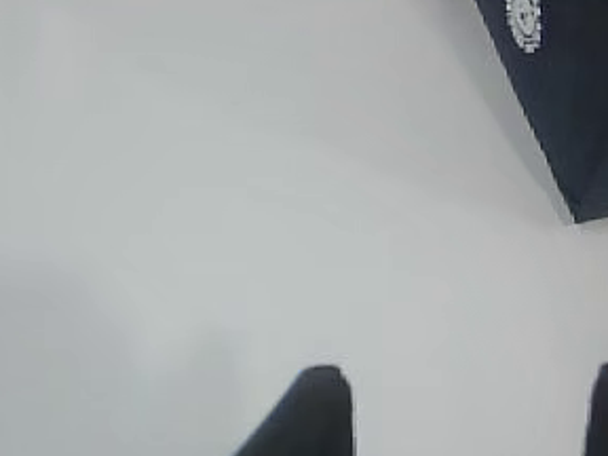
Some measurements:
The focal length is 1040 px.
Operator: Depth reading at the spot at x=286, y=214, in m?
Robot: 0.432 m
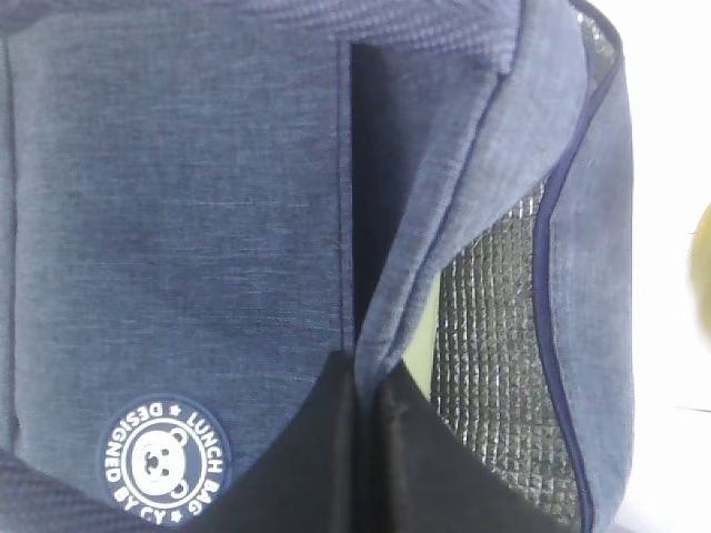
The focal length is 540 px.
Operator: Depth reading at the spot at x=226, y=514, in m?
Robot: 0.064 m
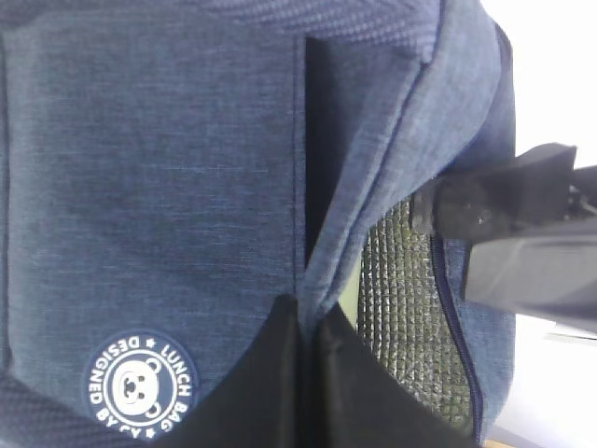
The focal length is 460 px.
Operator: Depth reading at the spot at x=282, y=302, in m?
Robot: 0.110 m
